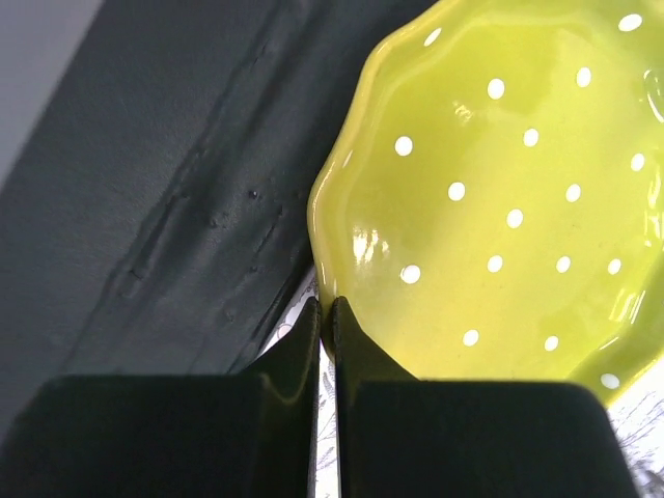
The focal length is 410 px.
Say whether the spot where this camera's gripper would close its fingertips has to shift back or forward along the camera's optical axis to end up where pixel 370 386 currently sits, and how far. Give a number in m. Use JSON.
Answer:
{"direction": "back", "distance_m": 0.114}

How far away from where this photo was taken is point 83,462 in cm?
3.0

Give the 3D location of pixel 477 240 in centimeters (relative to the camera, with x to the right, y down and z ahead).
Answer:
(6.2, -0.6, 17.3)

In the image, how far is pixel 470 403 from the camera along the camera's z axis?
0.033 m

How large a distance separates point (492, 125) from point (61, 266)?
0.187m

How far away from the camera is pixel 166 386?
0.034 metres

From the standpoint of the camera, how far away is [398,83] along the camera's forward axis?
0.150m

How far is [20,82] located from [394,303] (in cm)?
16.9

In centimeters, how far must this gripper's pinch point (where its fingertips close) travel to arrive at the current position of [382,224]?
3.9

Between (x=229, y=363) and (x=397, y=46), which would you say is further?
(x=229, y=363)

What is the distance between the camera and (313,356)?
0.094 meters

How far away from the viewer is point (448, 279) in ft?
0.568

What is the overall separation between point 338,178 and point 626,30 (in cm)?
13.0

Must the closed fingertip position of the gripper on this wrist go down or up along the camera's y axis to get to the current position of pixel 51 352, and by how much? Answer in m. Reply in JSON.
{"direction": "down", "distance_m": 0.024}

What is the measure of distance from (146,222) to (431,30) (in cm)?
13.4

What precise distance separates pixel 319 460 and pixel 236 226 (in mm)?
120

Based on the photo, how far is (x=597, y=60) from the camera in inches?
6.53

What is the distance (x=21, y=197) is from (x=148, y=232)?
0.050 meters

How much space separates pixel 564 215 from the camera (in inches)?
7.20

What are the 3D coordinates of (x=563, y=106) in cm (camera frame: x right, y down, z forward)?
(9.7, -6.1, 16.8)

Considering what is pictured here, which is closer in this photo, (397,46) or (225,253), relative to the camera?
(397,46)

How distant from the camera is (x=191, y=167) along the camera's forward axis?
168 millimetres

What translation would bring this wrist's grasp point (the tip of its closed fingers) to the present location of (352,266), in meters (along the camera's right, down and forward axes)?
(0.009, -0.014, 0.009)

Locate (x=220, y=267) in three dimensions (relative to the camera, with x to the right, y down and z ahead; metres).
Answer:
(-0.049, 0.006, 0.178)
